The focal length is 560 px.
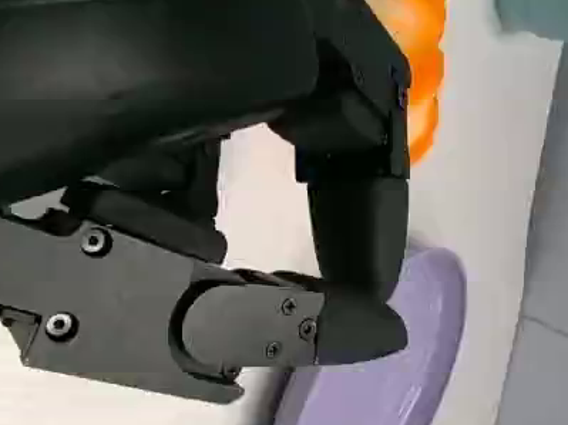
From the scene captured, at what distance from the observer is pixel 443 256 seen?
1.074ft

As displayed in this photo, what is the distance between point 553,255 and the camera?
20.31 inches

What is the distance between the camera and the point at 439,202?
0.34 m

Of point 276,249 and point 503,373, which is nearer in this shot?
point 276,249

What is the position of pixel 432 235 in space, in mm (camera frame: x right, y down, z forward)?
(94, 15, 350)

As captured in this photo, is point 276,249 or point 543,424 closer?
point 276,249

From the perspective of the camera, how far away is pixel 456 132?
0.33 m

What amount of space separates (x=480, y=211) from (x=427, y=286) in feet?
0.29

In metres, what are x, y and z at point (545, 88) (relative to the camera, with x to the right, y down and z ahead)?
(0.206, -0.098, 0.431)

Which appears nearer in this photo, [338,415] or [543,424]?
[338,415]

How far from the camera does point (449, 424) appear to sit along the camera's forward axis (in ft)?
1.66

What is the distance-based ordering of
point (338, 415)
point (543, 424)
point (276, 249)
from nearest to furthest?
point (276, 249), point (338, 415), point (543, 424)

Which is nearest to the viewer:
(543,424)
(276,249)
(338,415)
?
(276,249)

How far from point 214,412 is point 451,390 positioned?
0.984 feet

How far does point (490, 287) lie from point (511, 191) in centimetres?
8.9

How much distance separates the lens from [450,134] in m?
0.33

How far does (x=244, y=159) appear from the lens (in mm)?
213

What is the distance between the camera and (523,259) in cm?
52.9

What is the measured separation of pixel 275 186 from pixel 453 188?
6.64 inches

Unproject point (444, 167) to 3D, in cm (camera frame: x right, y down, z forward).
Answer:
(9.7, -2.8, 33.4)

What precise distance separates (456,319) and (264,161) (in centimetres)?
21.5

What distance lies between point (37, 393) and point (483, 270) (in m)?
0.36

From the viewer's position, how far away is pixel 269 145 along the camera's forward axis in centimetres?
22.2
